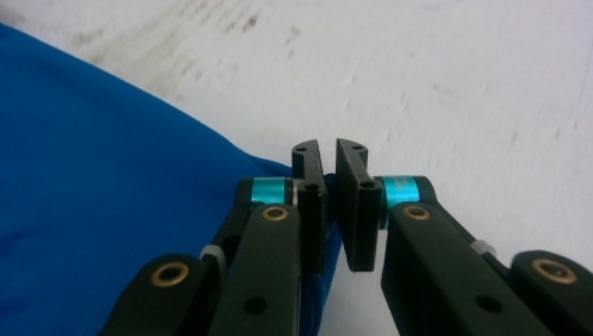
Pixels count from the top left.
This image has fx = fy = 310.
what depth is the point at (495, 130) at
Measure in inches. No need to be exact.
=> Its depth is about 6 inches.
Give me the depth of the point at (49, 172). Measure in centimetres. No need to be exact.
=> 15 centimetres or so.
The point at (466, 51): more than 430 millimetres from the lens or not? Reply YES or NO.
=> NO
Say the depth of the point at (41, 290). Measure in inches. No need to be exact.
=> It's 4 inches away.
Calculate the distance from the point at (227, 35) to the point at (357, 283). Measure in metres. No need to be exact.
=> ~0.17 metres
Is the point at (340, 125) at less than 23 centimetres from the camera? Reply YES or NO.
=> YES
